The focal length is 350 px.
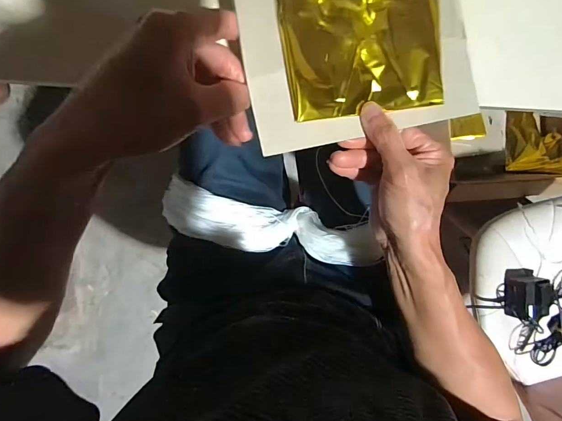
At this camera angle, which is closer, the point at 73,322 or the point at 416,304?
the point at 416,304

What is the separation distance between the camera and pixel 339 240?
1.418ft

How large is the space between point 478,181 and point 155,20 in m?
1.179

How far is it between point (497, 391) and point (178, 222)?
40.2 cm

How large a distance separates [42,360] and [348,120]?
1286 millimetres

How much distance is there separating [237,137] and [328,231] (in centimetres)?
20.4

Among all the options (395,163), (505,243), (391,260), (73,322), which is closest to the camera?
(395,163)

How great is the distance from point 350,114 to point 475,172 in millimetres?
1043

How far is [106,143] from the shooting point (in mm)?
228

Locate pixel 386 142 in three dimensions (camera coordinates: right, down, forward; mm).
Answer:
(86, -55, 275)

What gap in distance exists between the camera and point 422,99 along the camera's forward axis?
11.13 inches

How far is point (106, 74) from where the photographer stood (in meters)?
0.216

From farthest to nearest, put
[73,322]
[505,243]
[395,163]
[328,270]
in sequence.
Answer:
[73,322], [505,243], [328,270], [395,163]

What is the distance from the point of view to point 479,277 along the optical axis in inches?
25.20

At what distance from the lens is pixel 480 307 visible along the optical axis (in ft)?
2.068

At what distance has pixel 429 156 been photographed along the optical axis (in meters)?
0.286

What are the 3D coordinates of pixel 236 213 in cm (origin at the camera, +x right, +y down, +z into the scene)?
(-5.1, 0.4, 42.9)

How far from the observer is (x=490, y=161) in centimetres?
108.8

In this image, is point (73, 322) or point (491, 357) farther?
point (73, 322)

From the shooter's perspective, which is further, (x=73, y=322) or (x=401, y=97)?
(x=73, y=322)

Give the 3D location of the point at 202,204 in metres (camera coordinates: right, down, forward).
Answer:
(-0.091, -0.008, 0.435)

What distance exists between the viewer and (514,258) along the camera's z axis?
64.9cm

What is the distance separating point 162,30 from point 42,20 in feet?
0.448
